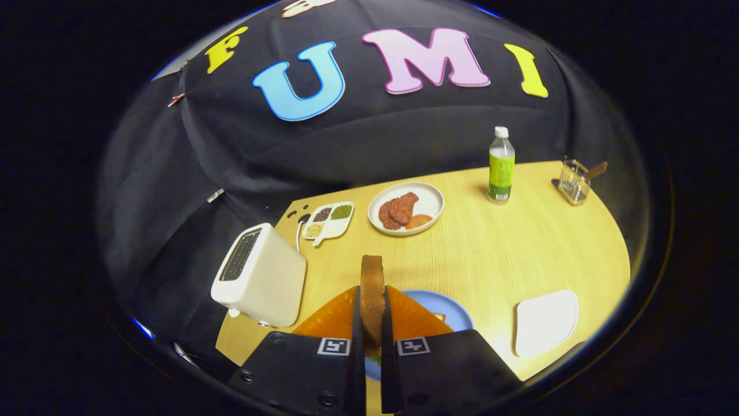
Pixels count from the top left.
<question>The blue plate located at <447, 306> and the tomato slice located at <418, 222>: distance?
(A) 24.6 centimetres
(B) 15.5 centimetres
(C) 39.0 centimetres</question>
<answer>A</answer>
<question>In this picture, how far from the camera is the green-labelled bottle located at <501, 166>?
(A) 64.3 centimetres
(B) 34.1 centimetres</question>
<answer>B</answer>
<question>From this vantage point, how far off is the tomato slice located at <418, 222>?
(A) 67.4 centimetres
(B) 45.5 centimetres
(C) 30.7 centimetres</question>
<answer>B</answer>
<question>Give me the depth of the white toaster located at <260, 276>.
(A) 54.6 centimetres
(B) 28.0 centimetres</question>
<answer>B</answer>
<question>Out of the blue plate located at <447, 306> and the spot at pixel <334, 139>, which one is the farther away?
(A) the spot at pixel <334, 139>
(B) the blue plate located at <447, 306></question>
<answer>A</answer>
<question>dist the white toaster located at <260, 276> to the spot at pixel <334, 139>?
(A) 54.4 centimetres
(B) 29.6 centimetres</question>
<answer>A</answer>
